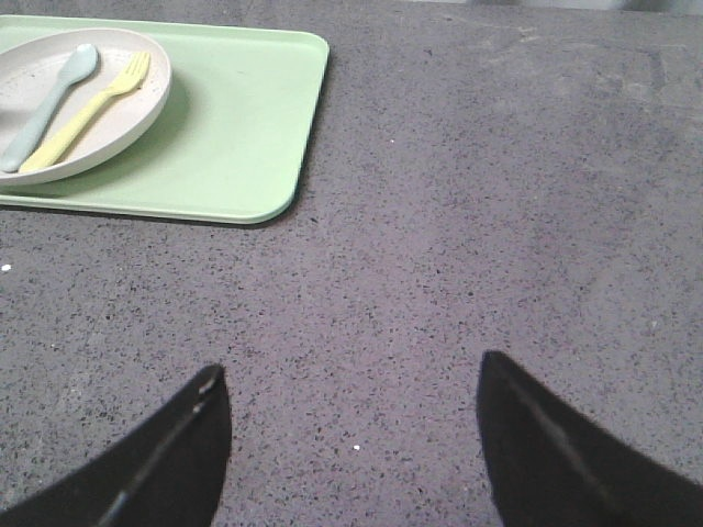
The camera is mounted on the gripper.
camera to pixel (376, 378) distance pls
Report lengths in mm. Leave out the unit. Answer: 316
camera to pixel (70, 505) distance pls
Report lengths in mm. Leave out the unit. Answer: 66
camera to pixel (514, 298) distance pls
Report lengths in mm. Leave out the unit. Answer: 353
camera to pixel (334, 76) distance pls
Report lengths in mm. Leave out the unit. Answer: 523
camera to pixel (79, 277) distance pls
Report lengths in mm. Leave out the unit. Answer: 365
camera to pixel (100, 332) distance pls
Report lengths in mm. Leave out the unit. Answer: 336
